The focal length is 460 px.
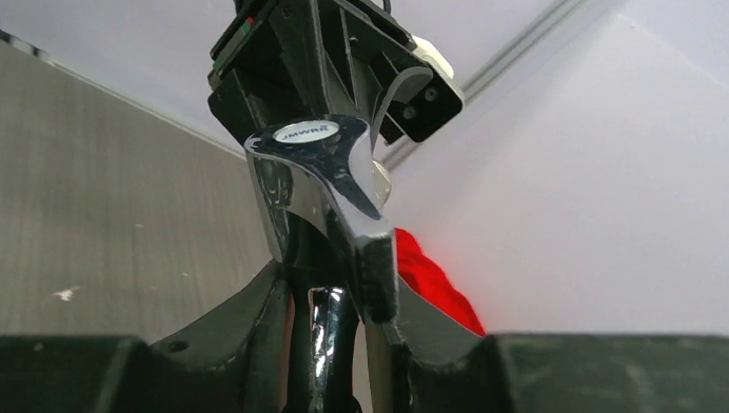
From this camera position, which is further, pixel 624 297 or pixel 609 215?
pixel 609 215

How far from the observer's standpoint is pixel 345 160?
0.096 meters

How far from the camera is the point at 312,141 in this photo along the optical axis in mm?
102

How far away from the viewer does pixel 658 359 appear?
1.33 inches

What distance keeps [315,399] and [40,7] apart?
0.664 m

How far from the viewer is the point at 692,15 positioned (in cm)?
74.3

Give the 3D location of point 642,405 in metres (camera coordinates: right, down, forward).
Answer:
(0.019, 0.013, 0.031)

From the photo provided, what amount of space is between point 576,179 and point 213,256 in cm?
58.5

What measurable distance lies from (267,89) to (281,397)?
13.9 cm

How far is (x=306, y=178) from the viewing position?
9.3cm

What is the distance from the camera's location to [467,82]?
0.920m

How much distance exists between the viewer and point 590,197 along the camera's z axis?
74.3 cm

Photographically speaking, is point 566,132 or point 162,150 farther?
point 566,132

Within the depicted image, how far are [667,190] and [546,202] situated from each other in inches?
6.60

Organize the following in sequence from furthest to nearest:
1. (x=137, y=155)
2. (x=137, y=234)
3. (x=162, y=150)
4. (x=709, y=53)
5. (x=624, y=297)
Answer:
(x=709, y=53)
(x=624, y=297)
(x=162, y=150)
(x=137, y=155)
(x=137, y=234)

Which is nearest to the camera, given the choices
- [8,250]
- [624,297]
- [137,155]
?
[8,250]

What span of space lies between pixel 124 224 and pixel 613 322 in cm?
65.3

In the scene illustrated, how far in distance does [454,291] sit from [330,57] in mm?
636

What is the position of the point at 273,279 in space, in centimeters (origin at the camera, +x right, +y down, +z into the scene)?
(-2.3, 1.9, 11.5)

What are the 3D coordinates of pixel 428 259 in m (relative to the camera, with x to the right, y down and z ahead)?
(0.111, 0.094, 0.814)

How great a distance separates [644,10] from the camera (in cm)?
79.2

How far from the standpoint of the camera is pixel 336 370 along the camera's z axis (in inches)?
3.91

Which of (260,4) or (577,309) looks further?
(577,309)
